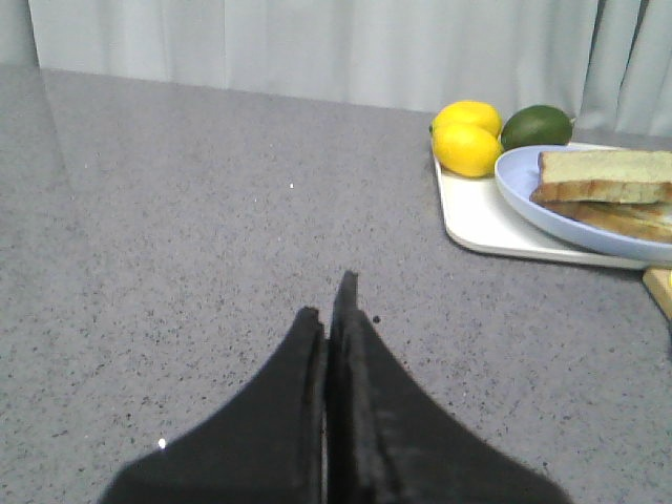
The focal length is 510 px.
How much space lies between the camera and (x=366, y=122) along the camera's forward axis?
0.72 meters

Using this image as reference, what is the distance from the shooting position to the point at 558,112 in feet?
2.00

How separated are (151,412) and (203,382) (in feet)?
0.11

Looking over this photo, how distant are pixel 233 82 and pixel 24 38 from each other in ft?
1.04

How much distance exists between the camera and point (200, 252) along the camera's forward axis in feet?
1.44

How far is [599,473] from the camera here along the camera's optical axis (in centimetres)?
29.1

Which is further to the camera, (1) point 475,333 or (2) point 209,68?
(2) point 209,68

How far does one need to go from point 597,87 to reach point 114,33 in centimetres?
69.5

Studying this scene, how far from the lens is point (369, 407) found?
0.08m

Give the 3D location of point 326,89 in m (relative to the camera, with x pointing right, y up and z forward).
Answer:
(-0.016, 0.207, 0.767)

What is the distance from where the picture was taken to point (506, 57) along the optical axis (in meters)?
0.72

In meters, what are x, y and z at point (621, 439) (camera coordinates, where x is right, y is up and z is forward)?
(0.170, -0.126, 0.311)

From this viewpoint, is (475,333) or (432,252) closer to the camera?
(475,333)

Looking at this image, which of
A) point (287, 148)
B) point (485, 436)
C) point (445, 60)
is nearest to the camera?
point (485, 436)

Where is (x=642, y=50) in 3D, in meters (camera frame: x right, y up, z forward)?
(0.412, 0.240, 0.701)

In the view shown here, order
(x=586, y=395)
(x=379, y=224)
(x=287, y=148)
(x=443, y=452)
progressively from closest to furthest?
1. (x=443, y=452)
2. (x=586, y=395)
3. (x=379, y=224)
4. (x=287, y=148)

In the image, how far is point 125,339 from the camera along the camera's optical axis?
1.143 ft

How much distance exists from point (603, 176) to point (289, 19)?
18.13 inches

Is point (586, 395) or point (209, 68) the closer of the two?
point (586, 395)

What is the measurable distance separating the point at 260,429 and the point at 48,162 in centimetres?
57.4

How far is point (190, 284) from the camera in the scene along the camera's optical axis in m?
0.40

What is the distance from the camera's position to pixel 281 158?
0.60 m

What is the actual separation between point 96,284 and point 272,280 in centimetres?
13.2
